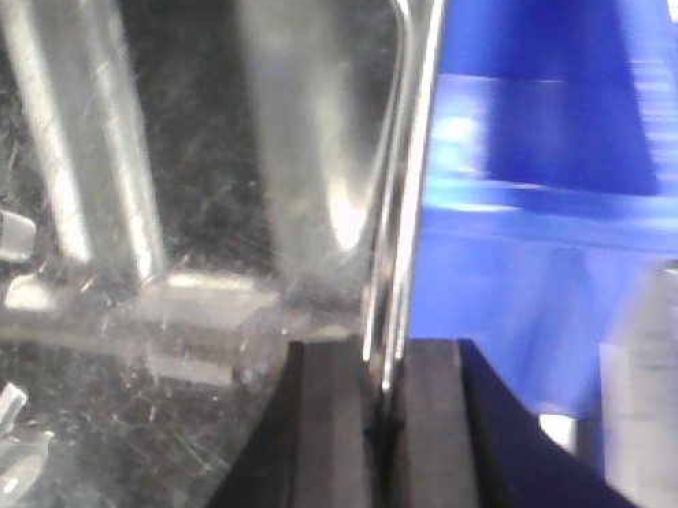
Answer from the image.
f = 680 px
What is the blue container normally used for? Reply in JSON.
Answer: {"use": "holding or storing things"}
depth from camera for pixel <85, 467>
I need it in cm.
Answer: 17.0 cm
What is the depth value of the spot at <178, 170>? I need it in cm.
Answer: 20.7 cm
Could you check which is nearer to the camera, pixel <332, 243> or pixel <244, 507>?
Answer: pixel <244, 507>
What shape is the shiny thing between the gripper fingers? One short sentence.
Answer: It is long and thin, like a narrow strip or rod.
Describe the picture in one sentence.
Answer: A blurry close-up shows dark gripper fingers at the bottom around a shiny, slender object, with a blue container on the right and greyish, shiny bars over a dark speckled surface on the left.
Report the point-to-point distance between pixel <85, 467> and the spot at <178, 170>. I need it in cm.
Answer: 8.5 cm
